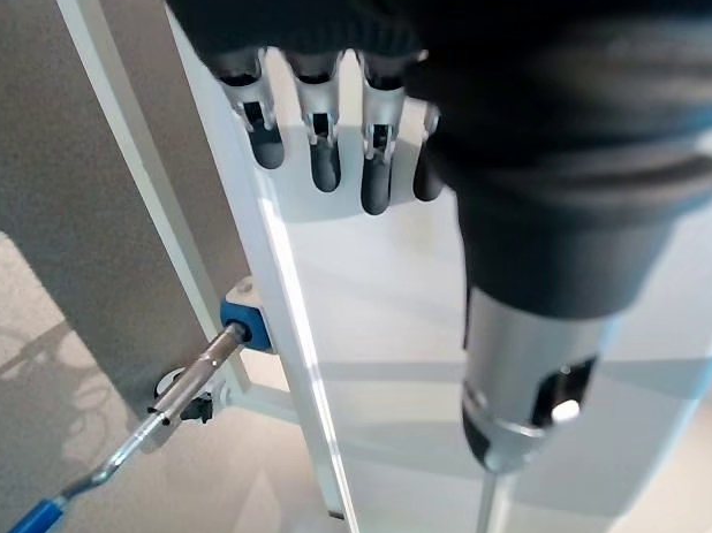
Guess how far the surface at <99, 252> is from the lens. Roughly is fine. Answer: About 62 cm.
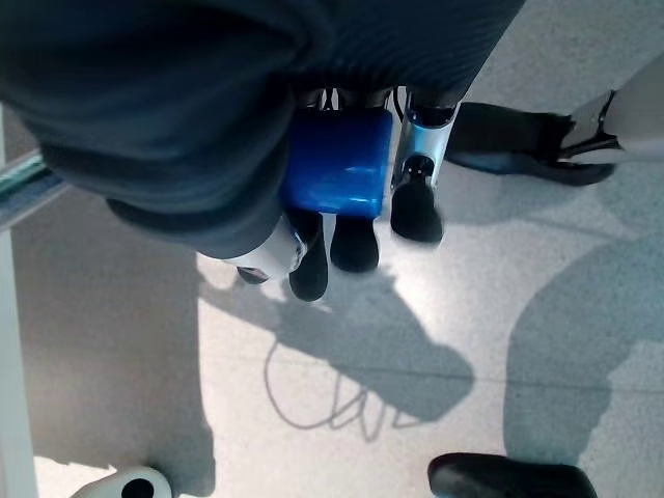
Guess how far the surface at <253, 418> is from the lens. Roughly is fine. Answer: About 55 cm.
